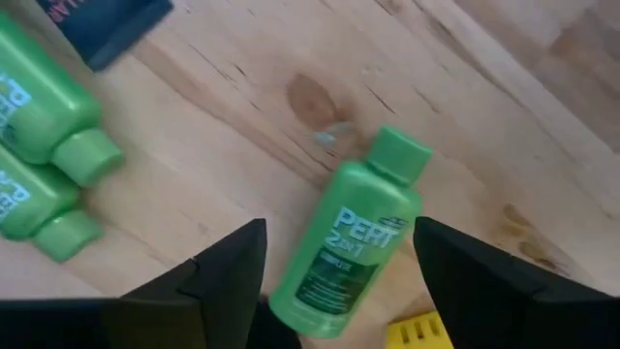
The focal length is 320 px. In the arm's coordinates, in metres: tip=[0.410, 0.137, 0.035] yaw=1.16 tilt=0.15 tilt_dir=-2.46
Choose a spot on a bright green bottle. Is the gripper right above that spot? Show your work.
Bright green bottle: pixel (369, 211)
Going straight down, the gripper lands at: (348, 213)
Gap right in the image ≈ 0.009 m
Gap up in the image ≈ 0.000 m
Image right, in the arm's axes = (cos(yaw), sin(yaw)) = (cos(1.16), sin(1.16)) = (0.399, 0.917)
Image up, in the arm's axes = (-sin(yaw), cos(yaw)) = (-0.917, 0.399)
Move = gap right * image right + gap up * image up = 0.009 * (0.399, 0.917) + 0.000 * (-0.917, 0.399) = (0.004, 0.008) m
Goal = tip + move = (0.410, 0.137) + (0.004, 0.008) = (0.414, 0.145) m
Length of the move = sqrt(0.004^2 + 0.008^2) = 0.009 m
Lined up (within 0.02 m)? 0.009 < 0.02, so yes
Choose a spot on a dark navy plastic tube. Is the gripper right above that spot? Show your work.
Dark navy plastic tube: pixel (102, 24)
Going straight down, the gripper lands at: (348, 213)
Gap right in the image ≈ -0.101 m
Gap up in the image ≈ 0.069 m
Image right, in the arm's axes = (cos(yaw), sin(yaw)) = (cos(1.16), sin(1.16)) = (0.399, 0.917)
Image up, in the arm's axes = (-sin(yaw), cos(yaw)) = (-0.917, 0.399)
Move = gap right * image right + gap up * image up = -0.101 * (0.399, 0.917) + 0.069 * (-0.917, 0.399) = (-0.104, -0.065) m
Goal = tip + move = (0.410, 0.137) + (-0.104, -0.065) = (0.306, 0.072) m
Length of the move = sqrt((-0.104)^2 + (-0.065)^2) = 0.123 m
Lined up (within 0.02 m)? 0.123 >= 0.02, so no
